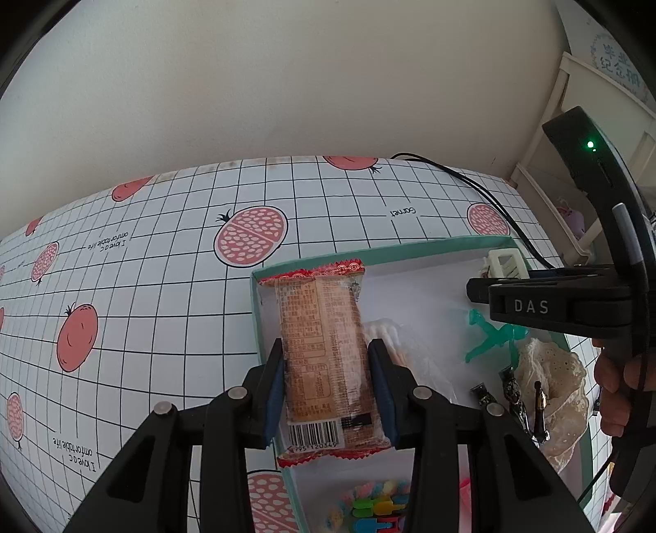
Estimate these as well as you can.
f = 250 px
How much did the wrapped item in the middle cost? I can't tell that from the photo.
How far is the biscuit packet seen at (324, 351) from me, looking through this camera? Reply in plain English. The estimated depth of the biscuit packet seen at (324, 351) from the camera is 10.4 centimetres.
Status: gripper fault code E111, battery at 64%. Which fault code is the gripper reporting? The gripper is reporting fault code E111.
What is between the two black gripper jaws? A packaged item in a clear and red wrapper
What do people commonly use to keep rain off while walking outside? An umbrella
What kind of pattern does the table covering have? It is a white covering with a black grid and red fruit drawings.
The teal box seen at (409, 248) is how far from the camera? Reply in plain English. The distance between the lens and the teal box seen at (409, 248) is 17.8 centimetres.
